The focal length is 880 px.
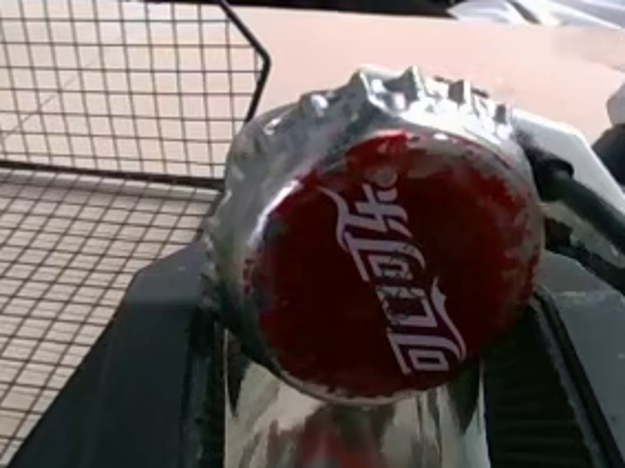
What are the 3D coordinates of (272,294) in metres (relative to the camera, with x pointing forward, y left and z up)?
(0.072, 0.003, -0.005)

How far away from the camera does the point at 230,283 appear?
2.93 inches

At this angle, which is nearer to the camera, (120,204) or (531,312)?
(531,312)

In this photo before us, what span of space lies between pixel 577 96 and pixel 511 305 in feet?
1.657

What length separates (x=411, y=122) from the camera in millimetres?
70

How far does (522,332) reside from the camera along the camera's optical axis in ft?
0.255

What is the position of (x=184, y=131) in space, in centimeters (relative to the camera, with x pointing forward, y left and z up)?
(48.7, 7.2, 5.8)

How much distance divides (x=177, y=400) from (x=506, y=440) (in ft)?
0.106

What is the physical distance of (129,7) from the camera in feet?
2.329

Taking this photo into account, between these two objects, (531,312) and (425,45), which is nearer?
(531,312)

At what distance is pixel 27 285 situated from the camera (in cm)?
35.8

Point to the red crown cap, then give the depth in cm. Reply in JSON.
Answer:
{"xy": [383, 252], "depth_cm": 7.2}

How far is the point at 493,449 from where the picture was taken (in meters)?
0.085

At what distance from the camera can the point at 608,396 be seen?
68 millimetres

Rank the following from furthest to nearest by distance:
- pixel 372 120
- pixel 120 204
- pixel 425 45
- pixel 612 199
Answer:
pixel 425 45, pixel 120 204, pixel 612 199, pixel 372 120

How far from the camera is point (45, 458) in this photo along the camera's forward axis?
64 millimetres
